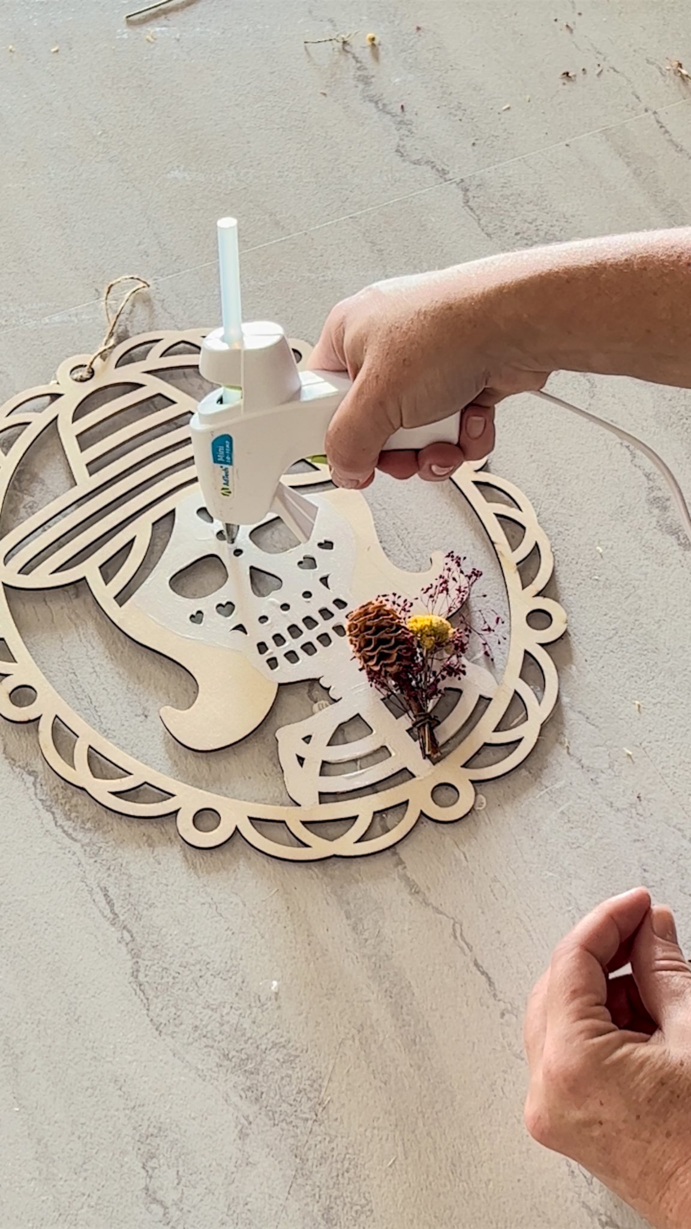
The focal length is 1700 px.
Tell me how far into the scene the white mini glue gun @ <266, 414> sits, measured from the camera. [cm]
about 89.0 centimeters
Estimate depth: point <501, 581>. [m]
about 1.055 meters
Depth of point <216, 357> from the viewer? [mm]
about 873 millimeters
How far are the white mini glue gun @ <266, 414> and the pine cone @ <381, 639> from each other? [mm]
about 160 millimeters
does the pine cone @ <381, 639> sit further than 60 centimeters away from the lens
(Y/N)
Y
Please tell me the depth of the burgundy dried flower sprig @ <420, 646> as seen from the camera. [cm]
about 98.5 centimeters
